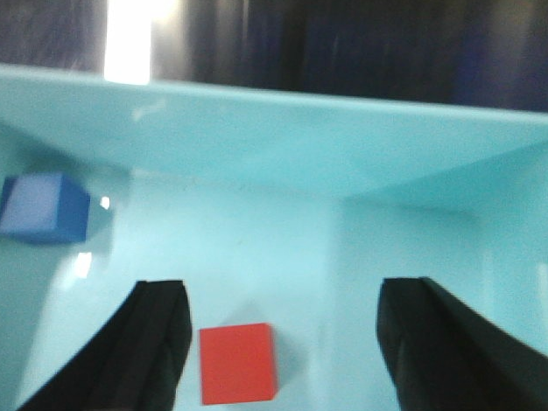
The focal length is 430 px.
Judging by eye, point (319, 171) is 24.3 cm from the camera.
Point (280, 397) is farther from the camera than point (509, 380) by 17.1 cm.
Point (258, 342) sits 21.7 cm from the camera.
The nearer to the camera, of point (439, 305) and point (516, 106), is point (439, 305).
